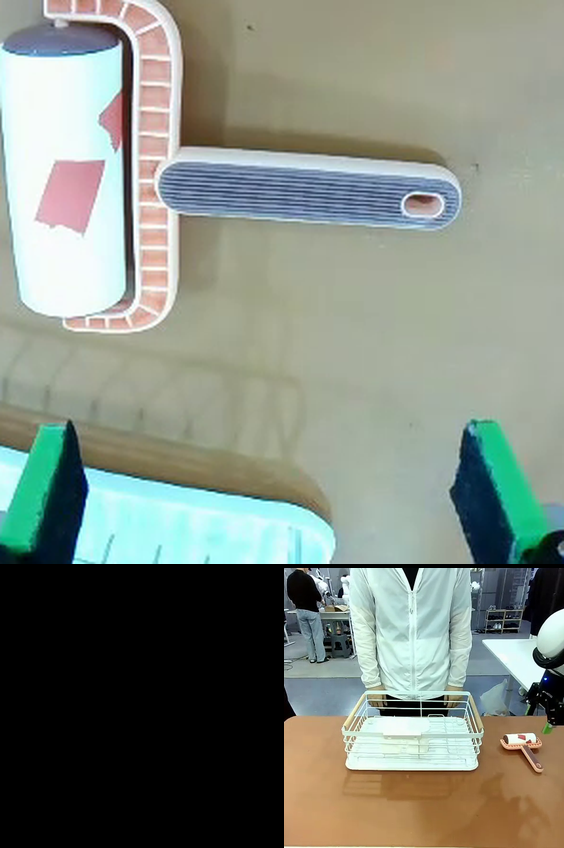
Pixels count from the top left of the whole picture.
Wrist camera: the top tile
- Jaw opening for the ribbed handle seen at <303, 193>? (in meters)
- 0.025m.
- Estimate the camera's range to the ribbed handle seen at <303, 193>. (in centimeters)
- 24.9cm.
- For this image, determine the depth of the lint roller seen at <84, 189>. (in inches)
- 9.2in.
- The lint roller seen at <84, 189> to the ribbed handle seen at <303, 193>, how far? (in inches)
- 3.1in.
